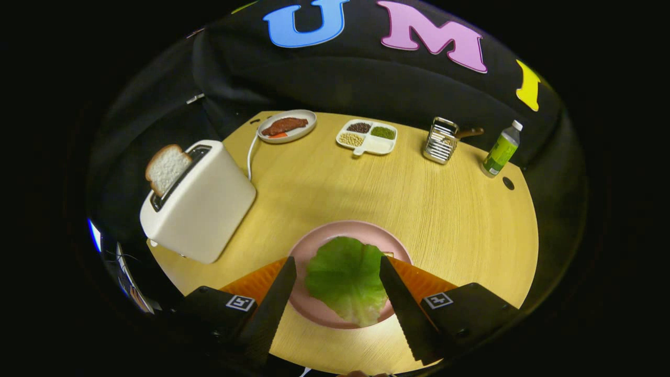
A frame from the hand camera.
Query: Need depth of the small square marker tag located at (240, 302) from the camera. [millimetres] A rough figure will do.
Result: approx. 61 millimeters
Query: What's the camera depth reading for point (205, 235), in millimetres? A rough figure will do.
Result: approx. 224 millimeters
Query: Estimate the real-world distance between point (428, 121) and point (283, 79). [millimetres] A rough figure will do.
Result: approx. 592 millimeters
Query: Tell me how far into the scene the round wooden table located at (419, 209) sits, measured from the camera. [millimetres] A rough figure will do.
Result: approx. 315 millimeters
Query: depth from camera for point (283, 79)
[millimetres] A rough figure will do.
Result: approx. 507 millimeters
